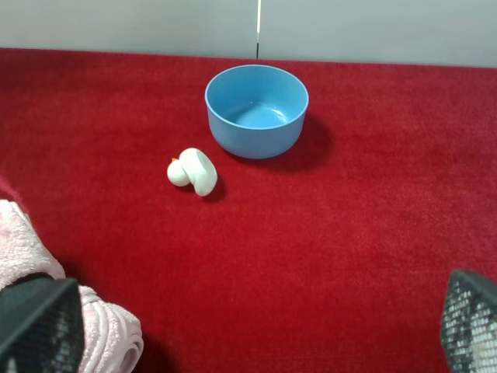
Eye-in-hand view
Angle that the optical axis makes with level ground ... 49 deg
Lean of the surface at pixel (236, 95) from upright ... 16 deg
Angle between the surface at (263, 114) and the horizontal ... 5 deg
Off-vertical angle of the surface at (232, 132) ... 9 deg
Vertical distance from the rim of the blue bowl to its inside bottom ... 2.1 inches
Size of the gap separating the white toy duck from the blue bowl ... 1.3 inches
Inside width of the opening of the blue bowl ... 4.3 inches
